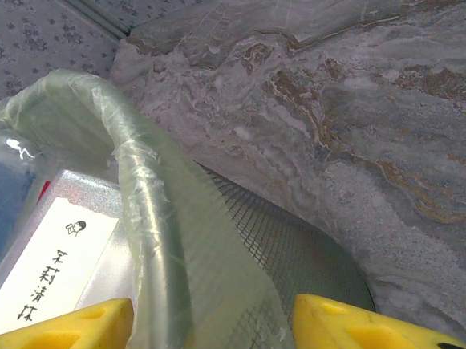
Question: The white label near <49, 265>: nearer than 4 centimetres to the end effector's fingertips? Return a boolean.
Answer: false

